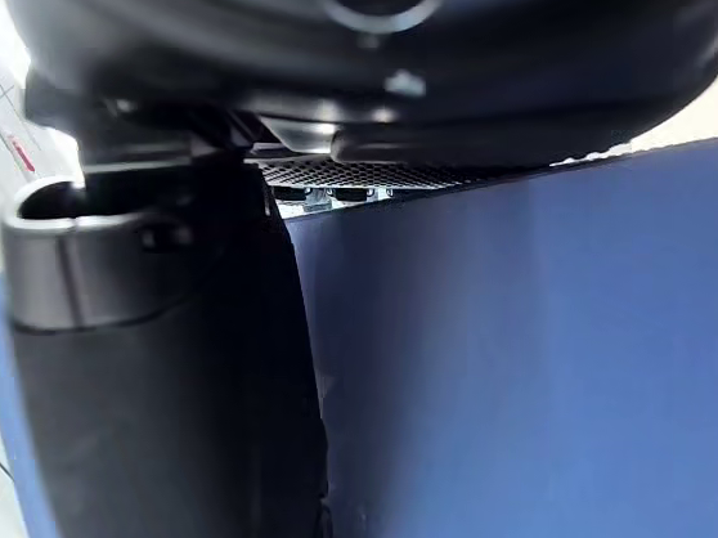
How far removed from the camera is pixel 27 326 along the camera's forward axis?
0.048 meters

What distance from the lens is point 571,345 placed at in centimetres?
7.2

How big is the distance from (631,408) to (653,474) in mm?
13

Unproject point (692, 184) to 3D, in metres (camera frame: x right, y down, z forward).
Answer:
(0.056, -0.014, 0.066)

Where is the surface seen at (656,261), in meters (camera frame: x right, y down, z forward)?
(0.052, -0.001, 0.068)

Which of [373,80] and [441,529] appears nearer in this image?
[373,80]

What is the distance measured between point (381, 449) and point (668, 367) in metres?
0.056

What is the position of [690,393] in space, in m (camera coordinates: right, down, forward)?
(0.059, 0.022, 0.069)

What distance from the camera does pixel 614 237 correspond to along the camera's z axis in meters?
0.069

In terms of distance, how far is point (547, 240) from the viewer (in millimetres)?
71

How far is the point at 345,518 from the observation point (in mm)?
83

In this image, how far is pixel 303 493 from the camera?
66 millimetres

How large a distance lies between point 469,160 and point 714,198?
4.1 cm

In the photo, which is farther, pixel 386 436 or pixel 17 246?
pixel 386 436

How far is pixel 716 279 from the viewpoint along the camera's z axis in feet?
0.218

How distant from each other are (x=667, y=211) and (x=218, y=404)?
7.8 cm

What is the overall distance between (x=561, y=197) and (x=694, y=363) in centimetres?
3.7

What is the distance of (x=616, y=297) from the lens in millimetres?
70

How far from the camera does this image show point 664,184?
67mm

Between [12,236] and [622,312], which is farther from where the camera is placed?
[622,312]
